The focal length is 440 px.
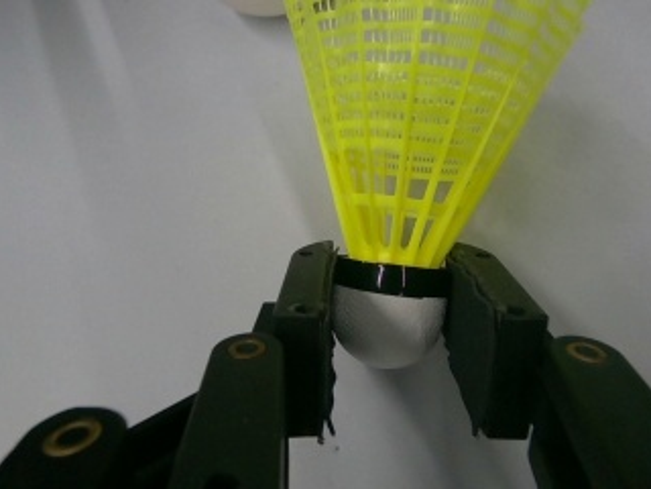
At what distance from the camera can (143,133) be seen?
16.3 cm

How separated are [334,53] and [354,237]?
0.031 metres

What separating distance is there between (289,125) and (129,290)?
0.075 m

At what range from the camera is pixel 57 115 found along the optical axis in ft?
0.578

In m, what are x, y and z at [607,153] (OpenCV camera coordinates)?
(0.078, -0.025, 0.118)

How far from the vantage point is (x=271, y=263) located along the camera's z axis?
0.135 meters

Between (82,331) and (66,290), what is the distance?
17 millimetres

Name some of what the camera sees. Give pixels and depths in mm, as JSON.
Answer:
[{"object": "shuttlecock", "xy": [424, 123], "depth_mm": 68}]

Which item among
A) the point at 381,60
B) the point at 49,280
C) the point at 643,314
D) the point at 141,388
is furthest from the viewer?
the point at 49,280

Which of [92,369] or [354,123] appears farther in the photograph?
[92,369]

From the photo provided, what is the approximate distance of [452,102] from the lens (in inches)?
2.62

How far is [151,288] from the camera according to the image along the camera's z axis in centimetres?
14.4

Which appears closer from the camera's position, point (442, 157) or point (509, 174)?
point (442, 157)

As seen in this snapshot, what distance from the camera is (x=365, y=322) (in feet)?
0.260

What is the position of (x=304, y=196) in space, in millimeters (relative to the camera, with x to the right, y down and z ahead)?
(-6, -15, 139)

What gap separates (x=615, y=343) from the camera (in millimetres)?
105

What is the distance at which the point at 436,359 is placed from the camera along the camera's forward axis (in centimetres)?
11.5

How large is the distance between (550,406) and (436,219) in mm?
33
